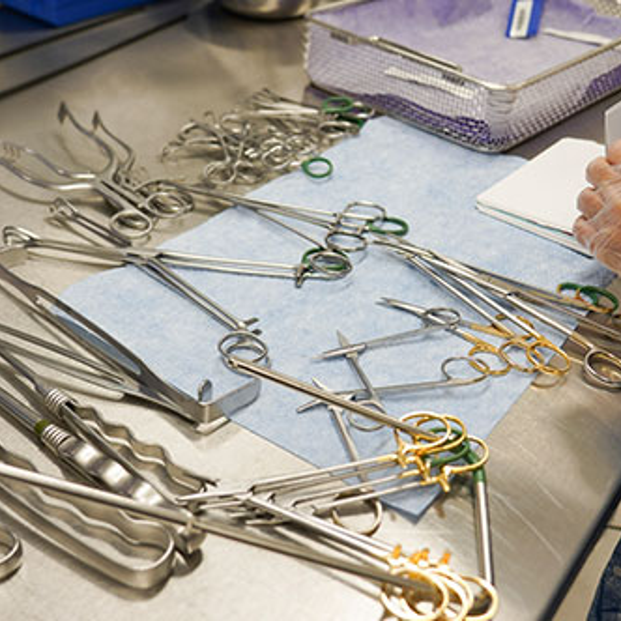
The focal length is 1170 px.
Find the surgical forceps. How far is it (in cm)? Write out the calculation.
Pixel: (189, 260)
Opposite edges: (6, 242), (346, 272)
Size in the image = √((346 - 6)² + (272 - 242)²) = 341 px
Actual size ≈ 24.6 cm
Depth = focal length × actual size / size in the image = 1170 × 24.6 / 341 = 84.4 cm
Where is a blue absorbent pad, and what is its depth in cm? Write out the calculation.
Pixel: (346, 302)
Opposite edges: (133, 350), (575, 197)
Size in the image = √((575 - 133)² + (350 - 197)²) = 468 px
Actual size ≈ 32.7 cm
Depth = focal length × actual size / size in the image = 1170 × 32.7 / 468 = 81.8 cm
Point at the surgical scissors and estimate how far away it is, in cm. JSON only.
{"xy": [552, 300], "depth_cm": 83.5}
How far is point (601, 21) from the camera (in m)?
1.175
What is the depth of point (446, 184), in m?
0.962
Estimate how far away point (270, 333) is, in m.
0.789
